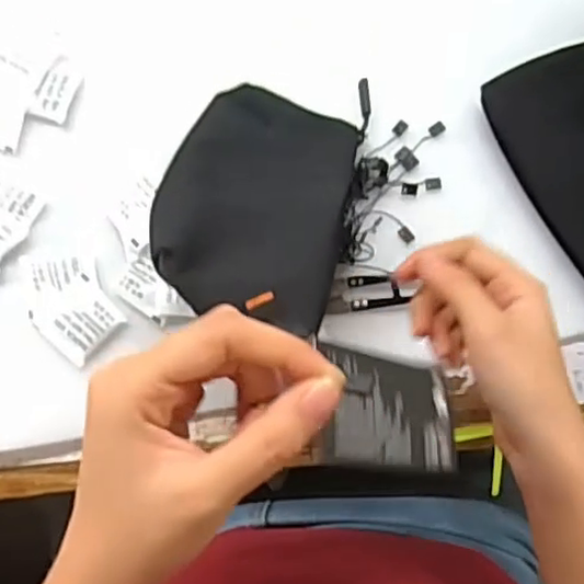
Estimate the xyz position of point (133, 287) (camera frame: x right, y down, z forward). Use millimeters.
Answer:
(-95, -1, 454)

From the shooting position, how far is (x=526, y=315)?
34.4 centimetres

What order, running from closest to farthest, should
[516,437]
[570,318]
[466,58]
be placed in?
1. [516,437]
2. [570,318]
3. [466,58]

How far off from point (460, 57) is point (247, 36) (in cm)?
14.2

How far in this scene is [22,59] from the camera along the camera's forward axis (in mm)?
487

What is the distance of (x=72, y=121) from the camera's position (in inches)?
19.04

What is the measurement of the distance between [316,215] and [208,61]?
16.6 centimetres

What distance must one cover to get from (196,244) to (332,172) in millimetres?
105

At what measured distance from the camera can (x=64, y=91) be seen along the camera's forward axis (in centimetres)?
48.6

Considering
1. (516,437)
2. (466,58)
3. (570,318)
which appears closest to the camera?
(516,437)

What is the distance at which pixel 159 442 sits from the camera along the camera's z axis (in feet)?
0.790

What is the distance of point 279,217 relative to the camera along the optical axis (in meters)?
0.379

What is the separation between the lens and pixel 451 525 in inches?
17.92

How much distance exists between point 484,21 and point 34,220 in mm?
323

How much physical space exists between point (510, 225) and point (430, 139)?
7.8 cm

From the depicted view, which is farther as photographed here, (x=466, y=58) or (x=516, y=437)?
(x=466, y=58)

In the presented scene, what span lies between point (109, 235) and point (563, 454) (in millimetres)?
300

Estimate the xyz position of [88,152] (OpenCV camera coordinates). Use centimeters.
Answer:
(-12.4, -8.4, 47.7)

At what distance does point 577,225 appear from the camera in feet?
1.472

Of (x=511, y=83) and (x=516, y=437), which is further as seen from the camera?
(x=511, y=83)

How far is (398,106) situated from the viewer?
0.482m

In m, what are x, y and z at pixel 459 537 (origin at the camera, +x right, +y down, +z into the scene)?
(0.111, 0.162, 0.445)
